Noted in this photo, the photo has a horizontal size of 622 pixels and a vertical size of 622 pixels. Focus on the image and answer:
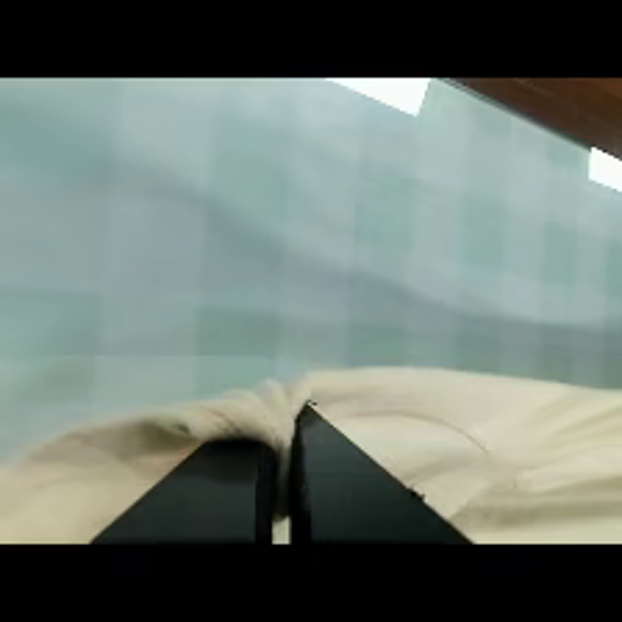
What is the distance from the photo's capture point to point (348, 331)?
30.0 cm

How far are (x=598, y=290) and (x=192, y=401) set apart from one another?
0.307m

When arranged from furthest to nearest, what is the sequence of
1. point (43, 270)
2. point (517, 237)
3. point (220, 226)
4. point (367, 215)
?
point (517, 237) > point (367, 215) > point (220, 226) > point (43, 270)

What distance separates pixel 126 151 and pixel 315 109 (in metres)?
0.094

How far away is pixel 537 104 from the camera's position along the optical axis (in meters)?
0.395

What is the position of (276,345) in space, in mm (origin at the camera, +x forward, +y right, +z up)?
(275, -6, -10)

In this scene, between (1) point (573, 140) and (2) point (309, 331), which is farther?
(1) point (573, 140)

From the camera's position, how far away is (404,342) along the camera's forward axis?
32.3 centimetres

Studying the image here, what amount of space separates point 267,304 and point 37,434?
0.103 meters

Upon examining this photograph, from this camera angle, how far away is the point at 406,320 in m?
0.324

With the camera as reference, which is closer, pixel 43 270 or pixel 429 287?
pixel 43 270

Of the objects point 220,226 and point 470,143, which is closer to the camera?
point 220,226

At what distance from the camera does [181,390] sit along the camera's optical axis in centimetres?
24.8

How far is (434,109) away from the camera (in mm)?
341

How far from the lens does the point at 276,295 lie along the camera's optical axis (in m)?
0.276

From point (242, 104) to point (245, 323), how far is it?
8.9 centimetres

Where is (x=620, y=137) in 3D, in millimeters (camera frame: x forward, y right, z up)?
(454, 225, 126)

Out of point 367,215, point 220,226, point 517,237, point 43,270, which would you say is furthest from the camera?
point 517,237

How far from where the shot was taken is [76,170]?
226mm

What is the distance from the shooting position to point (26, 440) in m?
0.213

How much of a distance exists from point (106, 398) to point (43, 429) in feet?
0.077

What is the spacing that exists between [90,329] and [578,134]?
0.342 m

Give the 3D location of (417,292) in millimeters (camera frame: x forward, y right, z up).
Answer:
(330, 63, 14)
